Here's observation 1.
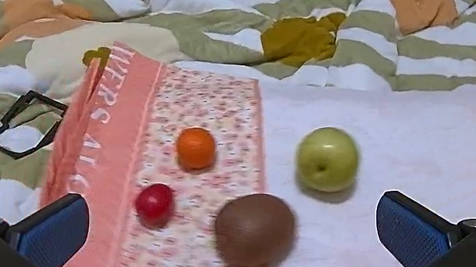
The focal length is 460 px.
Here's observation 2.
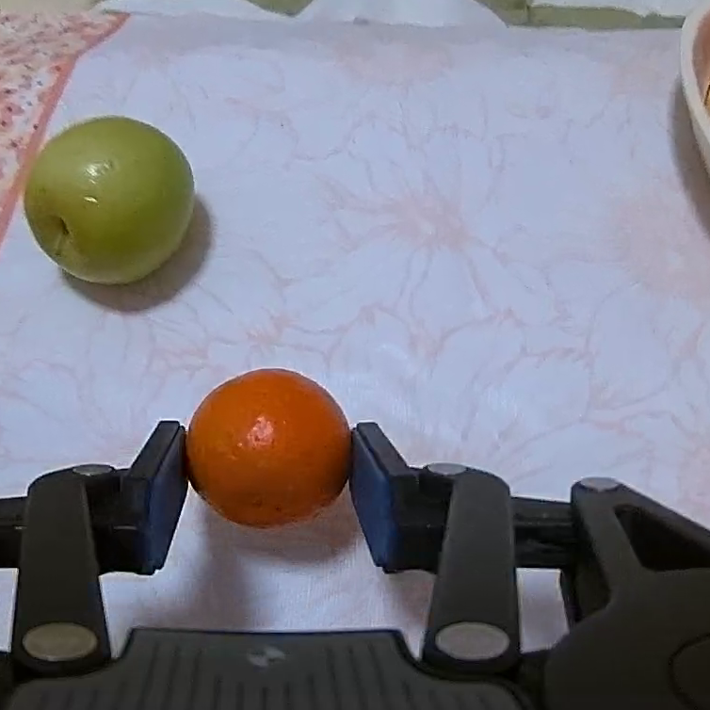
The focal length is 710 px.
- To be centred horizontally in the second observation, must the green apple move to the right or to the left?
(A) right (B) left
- A
